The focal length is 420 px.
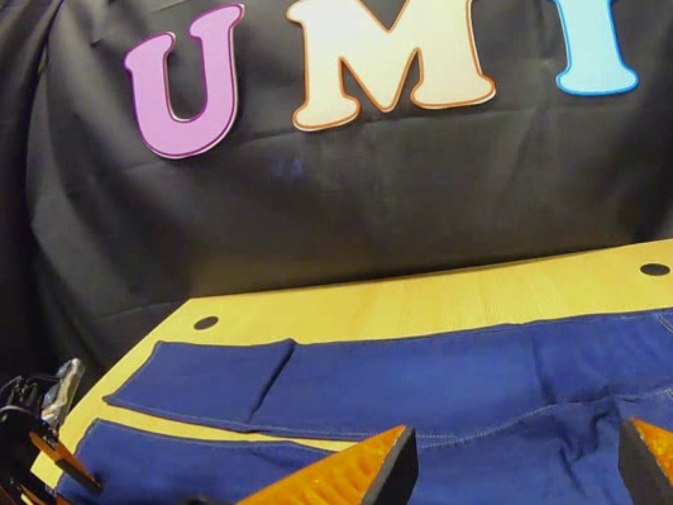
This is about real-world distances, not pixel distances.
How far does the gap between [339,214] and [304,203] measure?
0.236ft

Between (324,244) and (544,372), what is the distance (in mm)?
487

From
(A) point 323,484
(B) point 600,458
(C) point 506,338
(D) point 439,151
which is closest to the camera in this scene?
(A) point 323,484

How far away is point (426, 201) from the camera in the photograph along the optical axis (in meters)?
0.687

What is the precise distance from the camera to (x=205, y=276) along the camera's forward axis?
0.871 metres

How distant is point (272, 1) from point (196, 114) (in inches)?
10.85

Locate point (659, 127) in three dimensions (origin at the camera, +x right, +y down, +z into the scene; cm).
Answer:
(55.8, -27.6, 52.8)

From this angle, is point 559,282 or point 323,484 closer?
point 323,484

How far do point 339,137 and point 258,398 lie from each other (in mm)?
483

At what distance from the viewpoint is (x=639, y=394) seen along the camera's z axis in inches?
11.18

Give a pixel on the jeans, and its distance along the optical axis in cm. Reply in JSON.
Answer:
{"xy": [515, 396], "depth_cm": 35.4}

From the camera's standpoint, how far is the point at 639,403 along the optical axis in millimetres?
274

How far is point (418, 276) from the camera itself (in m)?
0.734

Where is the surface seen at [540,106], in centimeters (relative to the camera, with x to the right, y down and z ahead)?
(32.5, -28.9, 58.4)

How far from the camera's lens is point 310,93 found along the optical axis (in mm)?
677

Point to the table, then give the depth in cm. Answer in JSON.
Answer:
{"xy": [490, 300], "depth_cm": 57.5}

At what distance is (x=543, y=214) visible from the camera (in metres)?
0.641

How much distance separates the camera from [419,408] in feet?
1.282

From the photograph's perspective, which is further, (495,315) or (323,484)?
(495,315)
